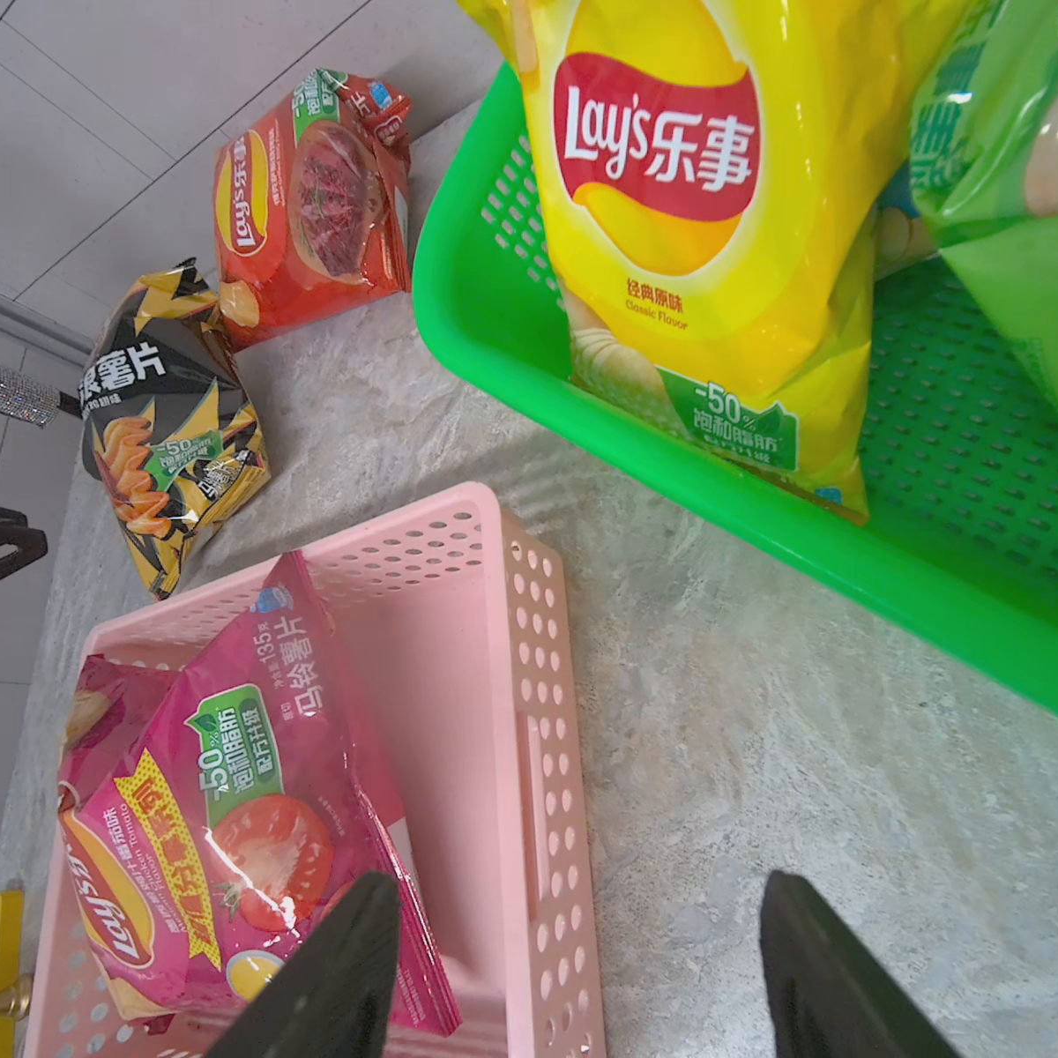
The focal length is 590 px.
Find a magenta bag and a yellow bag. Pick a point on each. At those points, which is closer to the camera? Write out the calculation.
Magenta bag: at (230, 809), depth ≈ 26.6 cm
Yellow bag: at (718, 119), depth ≈ 16.2 cm
Depths: 16.2 < 26.6
Closer to the camera: yellow bag
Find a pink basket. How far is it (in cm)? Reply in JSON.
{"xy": [442, 585], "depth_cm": 34.8}
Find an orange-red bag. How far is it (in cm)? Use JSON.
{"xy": [313, 174], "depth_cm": 38.8}
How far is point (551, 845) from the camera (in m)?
0.25
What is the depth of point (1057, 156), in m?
0.11
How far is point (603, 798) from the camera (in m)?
0.28
